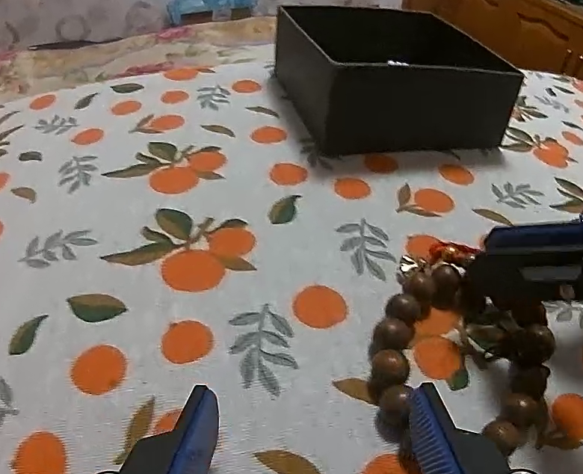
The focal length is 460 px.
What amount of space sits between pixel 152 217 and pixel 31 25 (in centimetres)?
203.3

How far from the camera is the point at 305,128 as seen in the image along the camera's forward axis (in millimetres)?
282

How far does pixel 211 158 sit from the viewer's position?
252mm

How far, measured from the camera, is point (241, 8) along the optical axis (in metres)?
1.837

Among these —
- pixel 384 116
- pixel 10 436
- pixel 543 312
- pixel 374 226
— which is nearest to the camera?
pixel 10 436

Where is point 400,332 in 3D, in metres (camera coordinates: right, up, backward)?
(0.038, -0.033, -0.156)

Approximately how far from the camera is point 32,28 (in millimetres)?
1659

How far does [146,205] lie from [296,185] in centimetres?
7.7

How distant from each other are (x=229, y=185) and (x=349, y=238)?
0.069 metres

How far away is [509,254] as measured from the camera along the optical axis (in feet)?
0.477

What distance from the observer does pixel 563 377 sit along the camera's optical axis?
155 mm

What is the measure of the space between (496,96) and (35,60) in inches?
51.27

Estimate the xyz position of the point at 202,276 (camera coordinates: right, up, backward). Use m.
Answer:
(-0.037, -0.016, -0.186)

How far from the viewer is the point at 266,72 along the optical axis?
1.134ft

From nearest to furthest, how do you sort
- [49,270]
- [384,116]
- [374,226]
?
[49,270], [374,226], [384,116]

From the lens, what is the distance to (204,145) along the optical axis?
26.3cm

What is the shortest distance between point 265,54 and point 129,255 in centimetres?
111.9

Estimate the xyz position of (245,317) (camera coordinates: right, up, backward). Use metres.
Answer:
(-0.018, -0.030, -0.172)

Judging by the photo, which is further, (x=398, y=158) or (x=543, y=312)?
(x=398, y=158)

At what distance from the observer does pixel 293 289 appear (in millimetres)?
184

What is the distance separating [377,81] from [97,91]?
211 millimetres

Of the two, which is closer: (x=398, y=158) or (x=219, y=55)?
(x=398, y=158)

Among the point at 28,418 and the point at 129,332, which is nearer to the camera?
the point at 28,418
